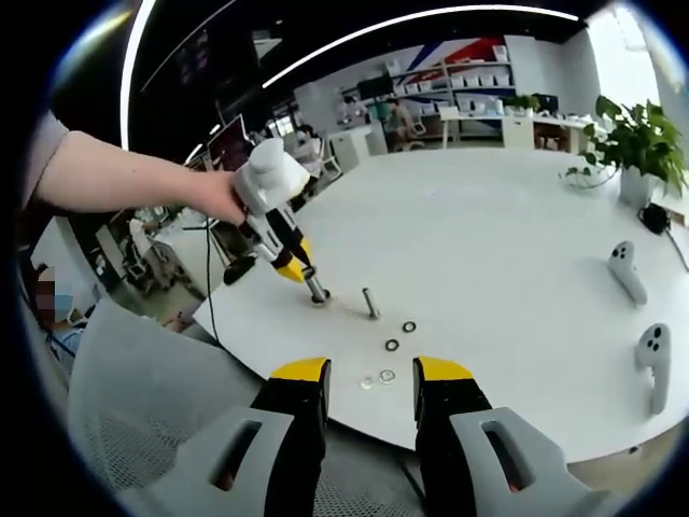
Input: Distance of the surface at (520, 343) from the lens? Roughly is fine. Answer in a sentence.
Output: The surface at (520, 343) sits 23 centimeters from the camera.
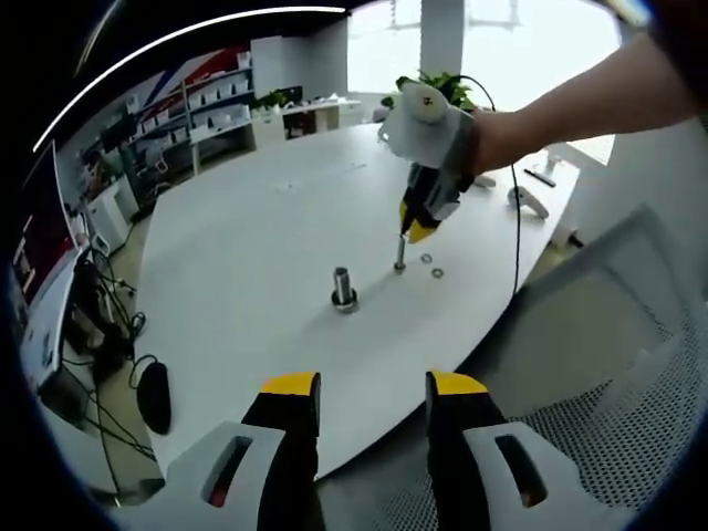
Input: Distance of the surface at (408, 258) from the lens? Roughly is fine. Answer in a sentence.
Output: The surface at (408, 258) sits 40 centimeters from the camera.
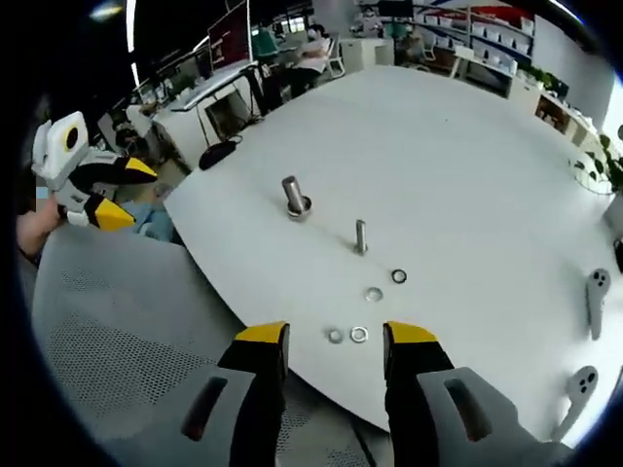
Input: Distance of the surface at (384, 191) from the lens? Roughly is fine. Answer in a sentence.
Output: The surface at (384, 191) sits 30 centimeters from the camera.
